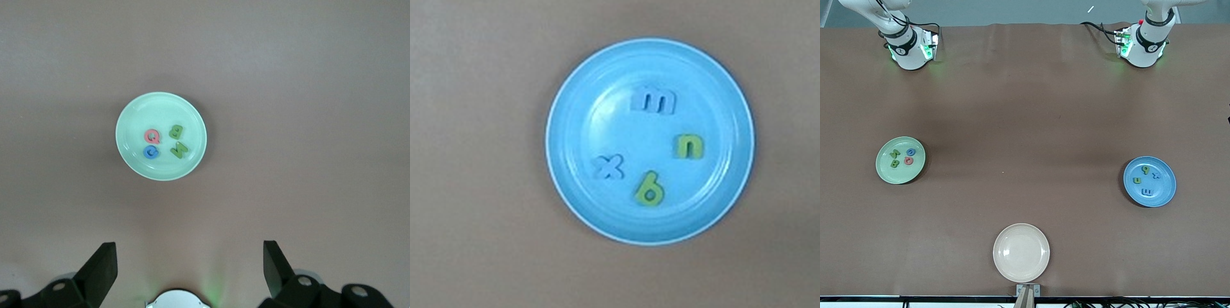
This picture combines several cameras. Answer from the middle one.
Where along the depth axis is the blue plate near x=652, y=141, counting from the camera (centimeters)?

Approximately 63.1 centimeters

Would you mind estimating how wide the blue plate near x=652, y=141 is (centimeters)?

Approximately 20.1 centimeters

